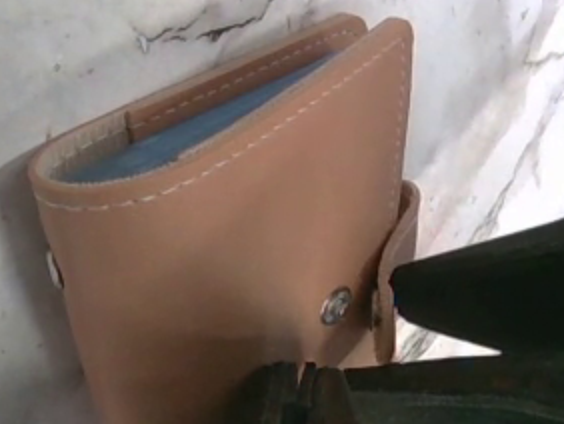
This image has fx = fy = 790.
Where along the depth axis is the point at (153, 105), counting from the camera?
roughly 12.4 centimeters
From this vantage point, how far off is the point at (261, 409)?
roughly 11.6 centimeters
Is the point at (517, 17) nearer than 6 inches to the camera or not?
nope
